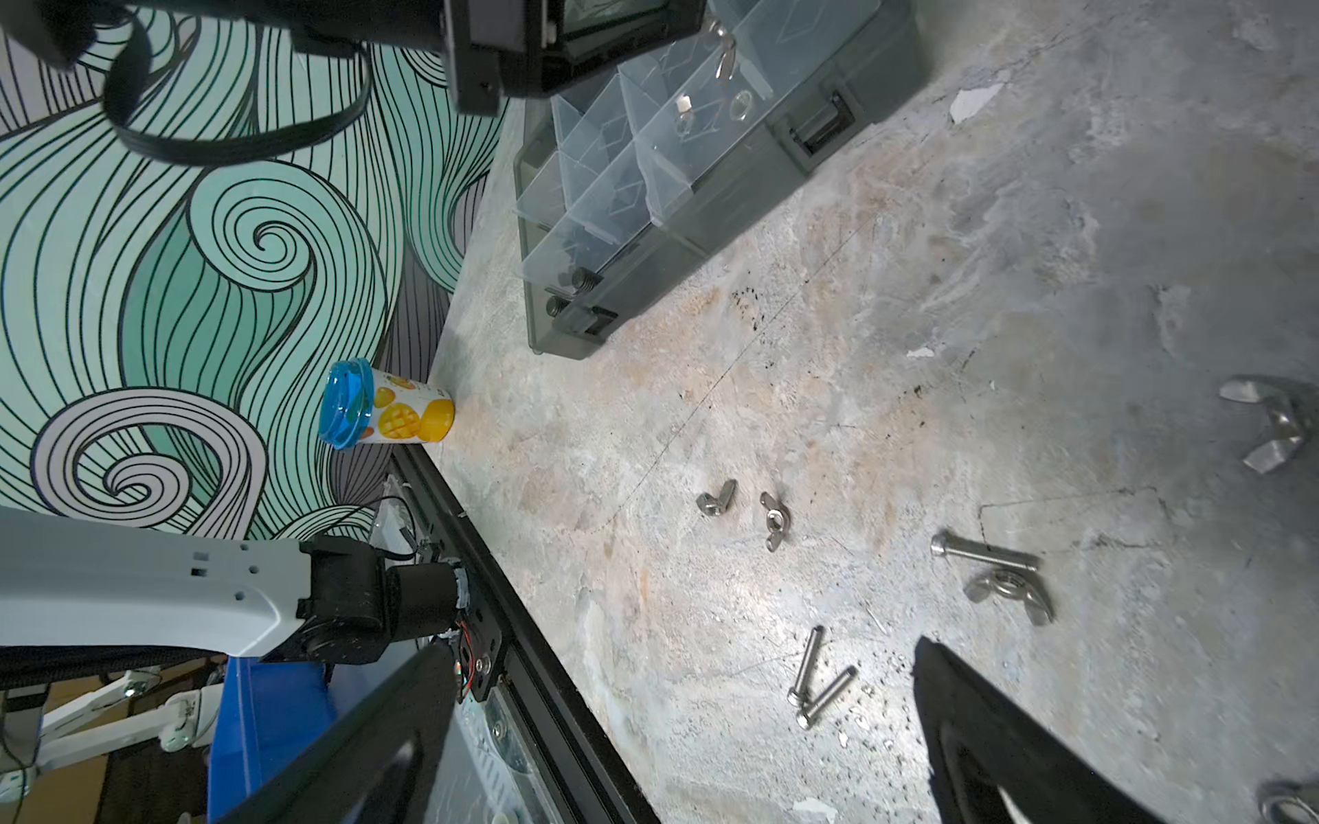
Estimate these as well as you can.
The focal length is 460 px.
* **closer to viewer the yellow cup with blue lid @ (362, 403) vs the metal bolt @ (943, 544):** the metal bolt
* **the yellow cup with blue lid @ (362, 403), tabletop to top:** 118 mm
